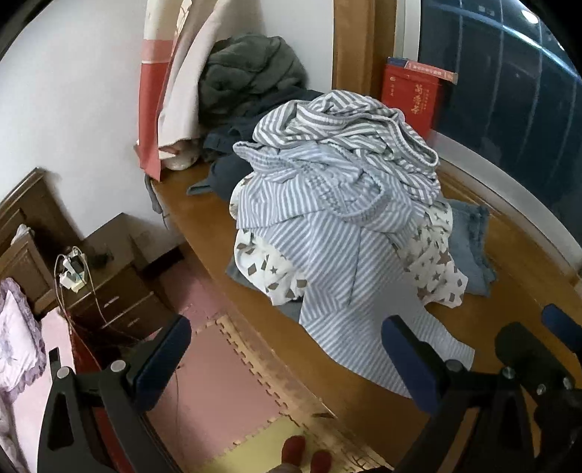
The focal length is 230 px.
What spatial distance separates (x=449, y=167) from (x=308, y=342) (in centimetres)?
53.0

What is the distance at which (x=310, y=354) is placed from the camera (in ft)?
0.806

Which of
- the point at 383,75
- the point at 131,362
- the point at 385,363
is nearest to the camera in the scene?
the point at 131,362

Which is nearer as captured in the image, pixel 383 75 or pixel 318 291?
pixel 318 291

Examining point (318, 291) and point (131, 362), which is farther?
point (318, 291)

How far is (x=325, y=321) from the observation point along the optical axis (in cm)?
25.1

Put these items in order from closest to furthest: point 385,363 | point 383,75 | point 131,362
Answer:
point 131,362 → point 385,363 → point 383,75

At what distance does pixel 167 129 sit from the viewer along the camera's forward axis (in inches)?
16.21

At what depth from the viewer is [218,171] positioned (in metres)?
0.367

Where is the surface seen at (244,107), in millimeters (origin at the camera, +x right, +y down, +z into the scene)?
(-103, -291, 454)

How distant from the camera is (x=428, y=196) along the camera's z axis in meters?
0.253

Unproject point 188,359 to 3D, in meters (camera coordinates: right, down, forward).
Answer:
(-0.485, 0.576, 0.898)

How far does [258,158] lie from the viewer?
10.51 inches

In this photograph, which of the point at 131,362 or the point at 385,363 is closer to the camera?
the point at 131,362

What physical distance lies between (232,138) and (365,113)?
241 millimetres

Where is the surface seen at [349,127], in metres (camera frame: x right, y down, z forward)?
(0.070, -0.131, 0.248)

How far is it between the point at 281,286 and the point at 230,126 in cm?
36.2

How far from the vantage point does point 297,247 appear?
239mm

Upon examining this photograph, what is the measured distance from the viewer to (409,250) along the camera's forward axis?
0.245 metres

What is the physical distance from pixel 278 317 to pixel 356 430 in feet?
0.573

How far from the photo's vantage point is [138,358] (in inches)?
2.43

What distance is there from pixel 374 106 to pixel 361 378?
0.323 m

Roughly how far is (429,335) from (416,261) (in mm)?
106
